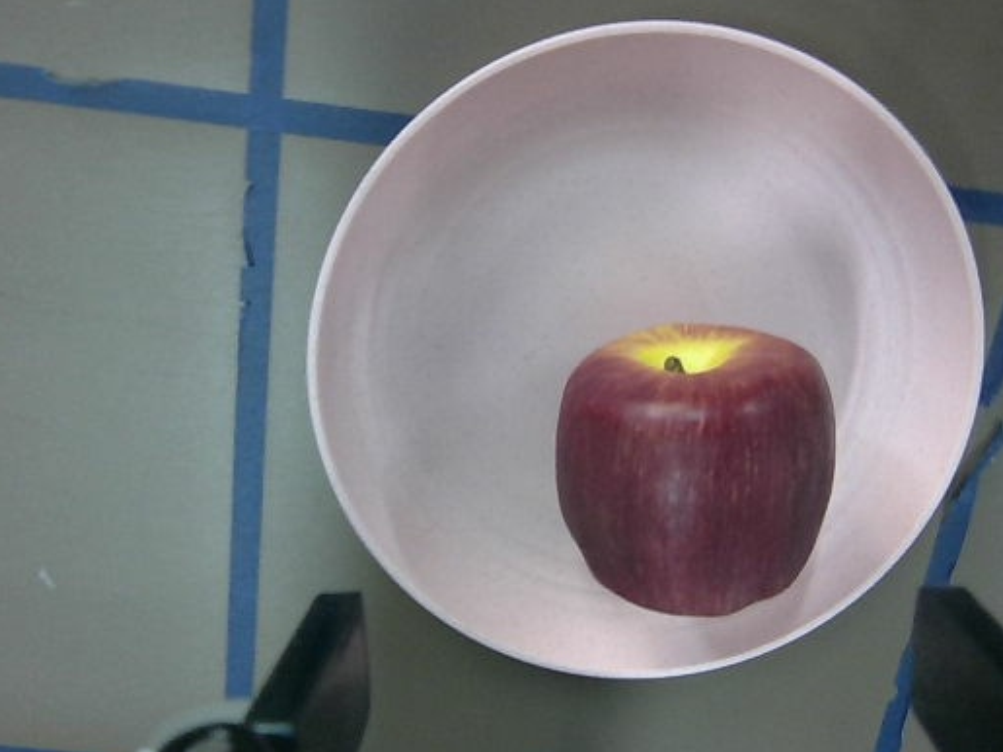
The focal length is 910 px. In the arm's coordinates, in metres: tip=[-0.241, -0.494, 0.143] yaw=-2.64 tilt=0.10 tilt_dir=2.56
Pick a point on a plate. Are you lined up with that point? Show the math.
Plate: pixel (622, 178)
Spot straight below the gripper: (609, 468)
Offset right in the image ≈ 0.009 m
Offset up in the image ≈ 0.066 m
Image right, in the arm's axes = (cos(yaw), sin(yaw)) = (cos(-2.64), sin(-2.64)) = (-0.877, -0.481)
Image up, in the arm's axes = (-sin(yaw), cos(yaw)) = (0.481, -0.877)
Move = offset right × image right + offset up × image up = 0.009 × (-0.877, -0.481) + 0.066 × (0.481, -0.877) = (0.024, -0.062) m
Target = tip + move = (-0.241, -0.494) + (0.024, -0.062) = (-0.217, -0.556) m
Distance to move = √(0.024² + (-0.062)²) = 0.066 m
Lined up (within 0.02 m)? 0.066 ≥ 0.02, so no
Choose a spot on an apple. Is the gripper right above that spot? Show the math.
Apple: pixel (696, 435)
Spot straight below the gripper: (609, 468)
Offset right in the image ≈ 0.021 m
Offset up in the image ≈ 0.009 m
Image right, in the arm's axes = (cos(yaw), sin(yaw)) = (cos(-2.64), sin(-2.64)) = (-0.877, -0.481)
Image up, in the arm's axes = (-sin(yaw), cos(yaw)) = (0.481, -0.877)
Move = offset right × image right + offset up × image up = 0.021 × (-0.877, -0.481) + 0.009 × (0.481, -0.877) = (-0.014, -0.018) m
Target = tip + move = (-0.241, -0.494) + (-0.014, -0.018) = (-0.255, -0.512) m
Distance to move = √((-0.014)² + (-0.018)²) = 0.023 m
Lined up (within 0.02 m)? 0.023 ≥ 0.02, so no
